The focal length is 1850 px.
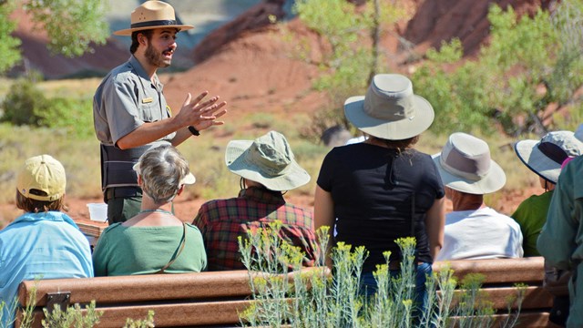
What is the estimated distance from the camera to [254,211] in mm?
8773

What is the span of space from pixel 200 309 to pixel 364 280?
0.70m

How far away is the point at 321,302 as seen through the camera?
6.83 metres

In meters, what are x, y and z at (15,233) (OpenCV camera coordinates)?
(-1.12, 0.28, 7.53)

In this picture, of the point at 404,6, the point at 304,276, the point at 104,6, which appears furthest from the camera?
the point at 404,6

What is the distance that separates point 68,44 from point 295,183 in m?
24.2

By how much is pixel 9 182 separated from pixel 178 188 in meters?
20.0

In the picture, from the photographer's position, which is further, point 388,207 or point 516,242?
point 516,242

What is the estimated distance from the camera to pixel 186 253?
7.87 metres

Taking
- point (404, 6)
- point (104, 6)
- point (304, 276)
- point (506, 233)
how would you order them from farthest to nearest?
1. point (404, 6)
2. point (104, 6)
3. point (506, 233)
4. point (304, 276)

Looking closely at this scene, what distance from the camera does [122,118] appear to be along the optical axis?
9117 mm

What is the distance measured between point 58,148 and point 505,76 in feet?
35.3

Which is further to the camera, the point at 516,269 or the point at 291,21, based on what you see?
the point at 291,21

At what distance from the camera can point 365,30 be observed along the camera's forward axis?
4516 cm

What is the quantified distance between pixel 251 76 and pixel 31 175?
68.9 meters

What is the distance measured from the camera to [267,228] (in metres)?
8.66

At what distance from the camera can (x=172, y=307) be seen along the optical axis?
7148 millimetres

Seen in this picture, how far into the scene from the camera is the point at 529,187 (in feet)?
87.2

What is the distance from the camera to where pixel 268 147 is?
9.02 meters

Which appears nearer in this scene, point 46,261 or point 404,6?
point 46,261

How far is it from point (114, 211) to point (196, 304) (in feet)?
7.59

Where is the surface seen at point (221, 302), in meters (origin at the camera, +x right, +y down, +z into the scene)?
(-0.27, 0.55, 7.29)

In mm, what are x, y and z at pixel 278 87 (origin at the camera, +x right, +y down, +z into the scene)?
(-535, -3082, 75125)
